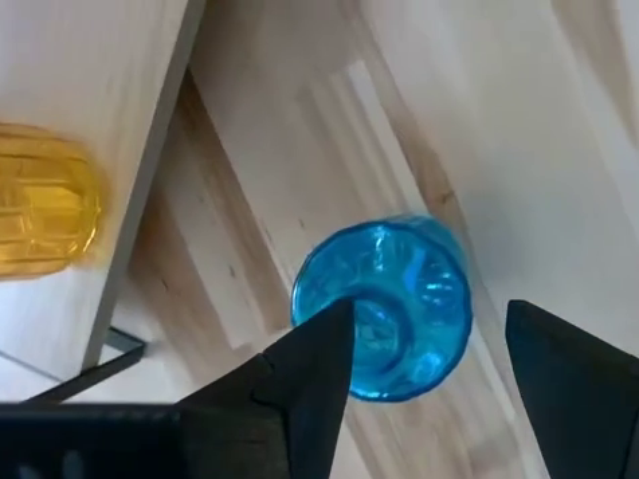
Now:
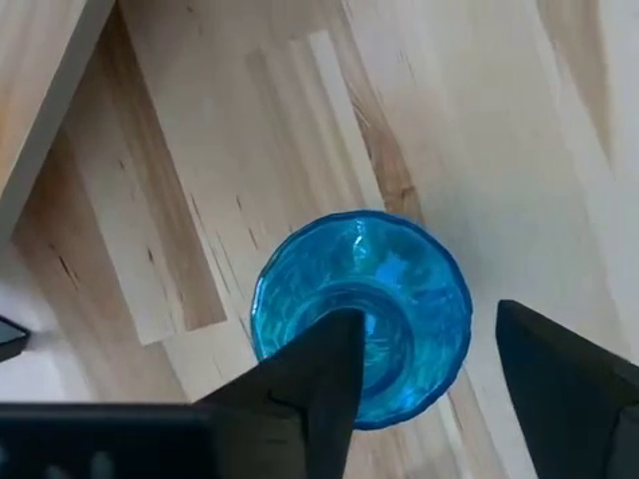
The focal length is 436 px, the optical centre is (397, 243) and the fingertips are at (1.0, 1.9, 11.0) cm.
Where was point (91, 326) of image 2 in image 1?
[191, 334]
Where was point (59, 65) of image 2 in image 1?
[152, 123]
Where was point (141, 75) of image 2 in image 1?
[210, 121]
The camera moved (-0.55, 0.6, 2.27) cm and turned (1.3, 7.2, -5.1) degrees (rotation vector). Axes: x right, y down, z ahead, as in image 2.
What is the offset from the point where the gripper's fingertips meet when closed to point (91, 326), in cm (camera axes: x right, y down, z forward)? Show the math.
Same point in image 1: (191, 334)
Lens distortion: small, but the point shifts too little to triangulate reliably
Estimated depth ≈ 19.9 cm
Right of the camera = (x − centre x) × depth ÷ focal length = (91 − 397) × 19.9 ÷ 436 = -14.0 cm
Down from the camera = (y − centre y) × depth ÷ focal length = (326 − 243) × 19.9 ÷ 436 = 3.8 cm
Offset = (right, down, depth) − fingertips = (-14.0, 3.8, 19.9) − (1.0, 1.9, 11.0) = (-15.0, 1.9, 8.9) cm
Would the fingertips close on that exact spot? no
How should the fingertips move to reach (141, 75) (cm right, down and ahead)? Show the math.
Same point in image 1: (210, 121)
Lens distortion: small
Without the rotation = (210, 121) rotated by (-1.3, -7.2, 5.1) degrees = (155, 105)
Parallax in y = 105 − 75 = 30 px
Pixels from centre = 105 − 243 = -138 px
Depth = (focal length × move down − pixels from centre × move ahead) ÷ parallax = (436 × 0.6 − (-138) × 2.27) ÷ 30 = (261.6 − (-313.26)) ÷ 30 = 574.86 ÷ 30 = 19.2 cm
Right of the camera ≈ -11.4 cm
Down from the camera ≈ -7.5 cm
Offset = (right, down, depth) − fingertips = (-11.4, -7.5, 19.2) − (1.0, 1.9, 11.0) = (-12.4, -9.4, 8.2) cm
Would the fingertips close on that exact spot? no
